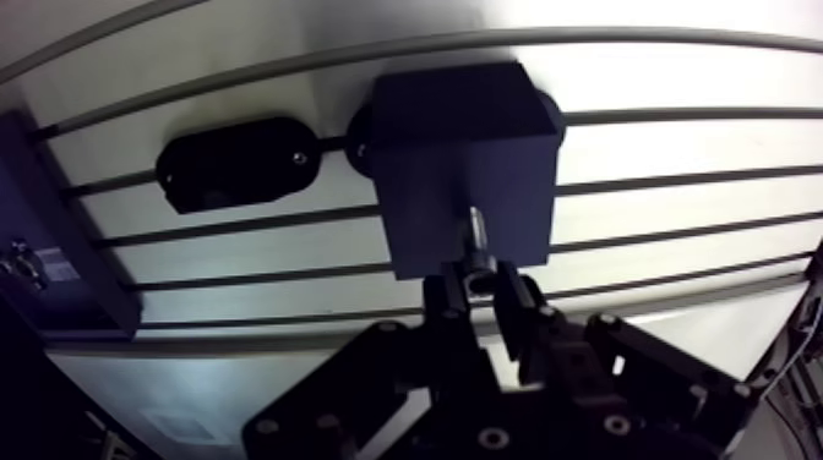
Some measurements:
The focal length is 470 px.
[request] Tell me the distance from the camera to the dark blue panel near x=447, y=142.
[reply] 0.179 m
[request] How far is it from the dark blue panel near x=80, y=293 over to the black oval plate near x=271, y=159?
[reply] 0.240 m
